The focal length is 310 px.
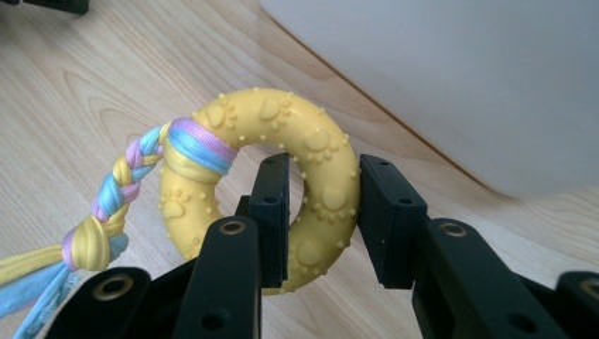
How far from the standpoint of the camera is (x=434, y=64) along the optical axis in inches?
5.41

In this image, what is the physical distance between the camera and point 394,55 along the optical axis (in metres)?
0.152

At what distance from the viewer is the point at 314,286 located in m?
0.178

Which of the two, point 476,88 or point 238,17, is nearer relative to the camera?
point 476,88

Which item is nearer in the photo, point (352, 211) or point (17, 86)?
point (352, 211)

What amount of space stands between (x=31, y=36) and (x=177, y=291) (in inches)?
10.91

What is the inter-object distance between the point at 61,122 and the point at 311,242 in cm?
21.4

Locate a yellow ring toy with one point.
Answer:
[328,173]

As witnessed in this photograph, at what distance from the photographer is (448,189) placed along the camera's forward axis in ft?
0.625

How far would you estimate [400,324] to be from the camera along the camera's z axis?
0.169 m

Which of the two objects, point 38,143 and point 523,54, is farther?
point 38,143

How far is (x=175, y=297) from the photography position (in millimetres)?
65

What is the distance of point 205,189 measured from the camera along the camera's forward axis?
0.322 ft

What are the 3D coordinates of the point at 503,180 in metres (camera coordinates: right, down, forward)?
(0.112, 0.006, 0.167)

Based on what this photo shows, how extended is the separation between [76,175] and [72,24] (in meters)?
0.125

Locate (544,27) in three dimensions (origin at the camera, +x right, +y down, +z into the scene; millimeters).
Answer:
(75, -43, 93)

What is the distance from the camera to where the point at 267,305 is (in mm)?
176

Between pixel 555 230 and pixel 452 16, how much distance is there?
0.151 metres
